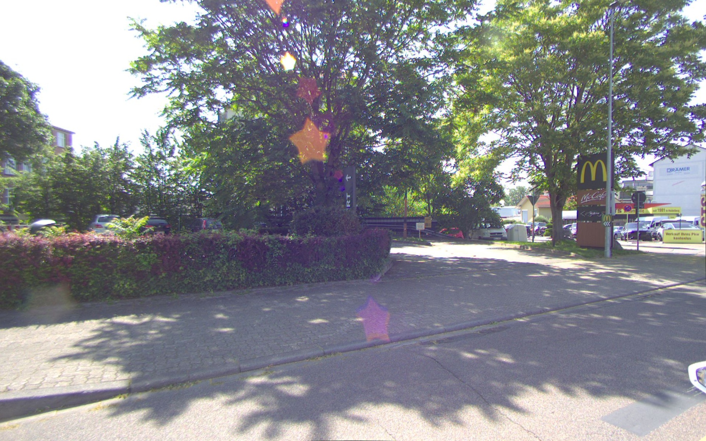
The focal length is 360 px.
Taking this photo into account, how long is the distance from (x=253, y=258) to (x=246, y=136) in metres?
5.11

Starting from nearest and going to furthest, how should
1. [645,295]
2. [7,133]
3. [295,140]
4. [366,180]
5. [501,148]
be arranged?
[645,295] < [295,140] < [366,180] < [7,133] < [501,148]

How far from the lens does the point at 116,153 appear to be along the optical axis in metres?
27.3

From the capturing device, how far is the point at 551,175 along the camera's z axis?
65.4 feet

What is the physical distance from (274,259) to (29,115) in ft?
53.4

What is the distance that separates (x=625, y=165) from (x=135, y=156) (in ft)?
99.3

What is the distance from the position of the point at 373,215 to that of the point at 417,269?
21315mm

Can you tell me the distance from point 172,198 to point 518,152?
78.4 ft

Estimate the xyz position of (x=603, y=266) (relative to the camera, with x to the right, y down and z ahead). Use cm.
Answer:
(804, 137, 1172)

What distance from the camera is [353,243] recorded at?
888cm

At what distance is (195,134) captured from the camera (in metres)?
12.7

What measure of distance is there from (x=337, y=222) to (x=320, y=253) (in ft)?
4.10

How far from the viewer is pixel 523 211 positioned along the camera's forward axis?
237ft

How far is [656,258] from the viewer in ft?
45.6

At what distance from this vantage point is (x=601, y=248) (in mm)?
15898

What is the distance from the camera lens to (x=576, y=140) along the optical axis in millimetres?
16585

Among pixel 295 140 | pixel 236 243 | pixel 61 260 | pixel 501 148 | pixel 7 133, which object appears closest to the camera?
pixel 61 260

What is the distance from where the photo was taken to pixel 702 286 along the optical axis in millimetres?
9239

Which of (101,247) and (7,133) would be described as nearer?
(101,247)

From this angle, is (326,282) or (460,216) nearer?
(326,282)

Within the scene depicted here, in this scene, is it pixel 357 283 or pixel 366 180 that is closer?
pixel 357 283

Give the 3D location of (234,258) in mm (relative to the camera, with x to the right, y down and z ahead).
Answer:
(-2397, 677, 7134)

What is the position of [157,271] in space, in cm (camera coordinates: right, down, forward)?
(-354, 83, 646)
